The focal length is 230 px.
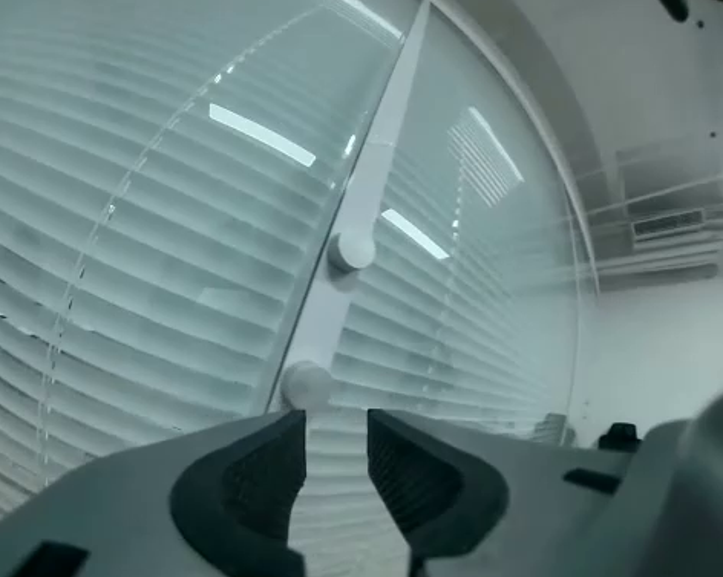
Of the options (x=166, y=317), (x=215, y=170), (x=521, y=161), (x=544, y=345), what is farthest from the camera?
(x=521, y=161)

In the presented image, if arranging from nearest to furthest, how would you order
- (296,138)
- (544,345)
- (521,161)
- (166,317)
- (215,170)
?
(166,317)
(215,170)
(296,138)
(544,345)
(521,161)

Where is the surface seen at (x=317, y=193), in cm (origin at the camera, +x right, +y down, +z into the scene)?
(-3.8, -8.5, 19.5)

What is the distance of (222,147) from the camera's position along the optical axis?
153 mm

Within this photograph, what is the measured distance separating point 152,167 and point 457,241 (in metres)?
0.343

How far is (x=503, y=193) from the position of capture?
0.452 metres

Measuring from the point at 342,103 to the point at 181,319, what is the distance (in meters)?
0.278

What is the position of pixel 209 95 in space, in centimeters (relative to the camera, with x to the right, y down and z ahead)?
(-13.2, -17.9, 14.7)

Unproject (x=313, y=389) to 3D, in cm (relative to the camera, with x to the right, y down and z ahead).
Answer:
(-2.9, 6.4, 13.6)

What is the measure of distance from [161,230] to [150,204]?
0.90 inches

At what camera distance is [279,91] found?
0.187m

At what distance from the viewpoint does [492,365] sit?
1.115ft

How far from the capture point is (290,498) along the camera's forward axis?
0.075m

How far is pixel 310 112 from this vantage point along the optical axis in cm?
20.4

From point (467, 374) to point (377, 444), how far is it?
259mm

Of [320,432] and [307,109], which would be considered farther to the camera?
[307,109]

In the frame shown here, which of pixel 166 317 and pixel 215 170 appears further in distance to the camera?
pixel 215 170

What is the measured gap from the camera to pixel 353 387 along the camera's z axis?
19.2 centimetres

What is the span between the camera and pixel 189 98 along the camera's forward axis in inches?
5.41

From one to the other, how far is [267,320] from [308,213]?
0.314 ft

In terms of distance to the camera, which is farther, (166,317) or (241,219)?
(241,219)

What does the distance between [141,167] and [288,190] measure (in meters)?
0.120

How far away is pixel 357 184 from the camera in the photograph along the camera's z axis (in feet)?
0.601
